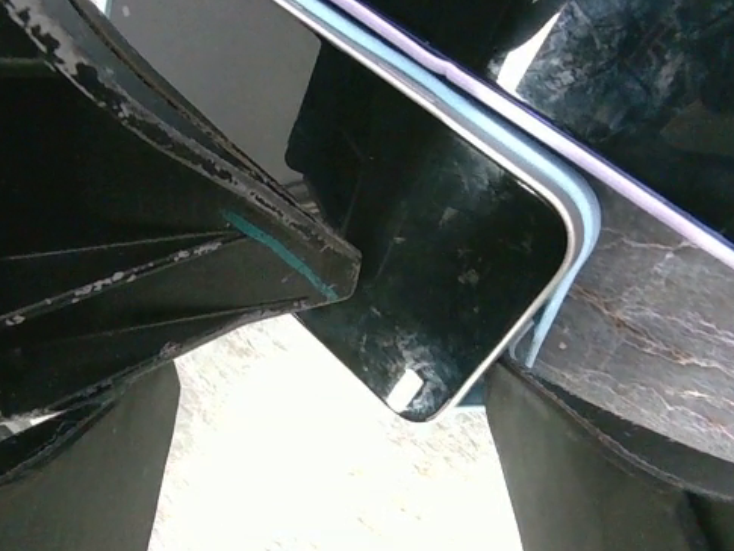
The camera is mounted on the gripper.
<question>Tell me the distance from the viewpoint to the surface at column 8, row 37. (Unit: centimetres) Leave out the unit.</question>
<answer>7.1</answer>
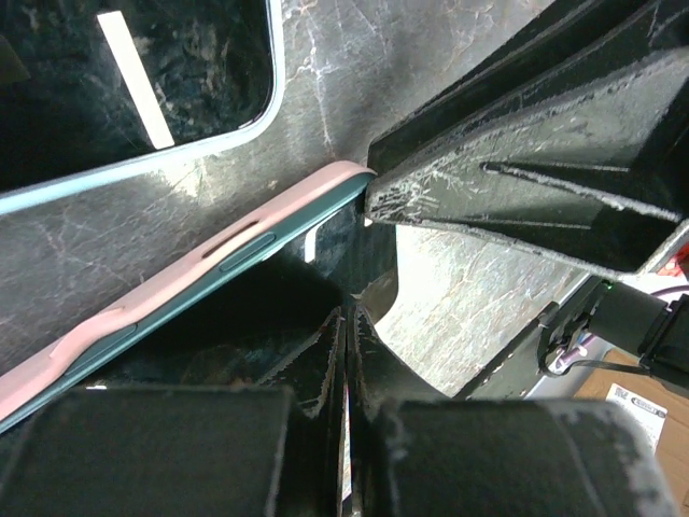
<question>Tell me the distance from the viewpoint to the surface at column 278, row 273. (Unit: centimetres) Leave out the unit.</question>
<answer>12.2</answer>
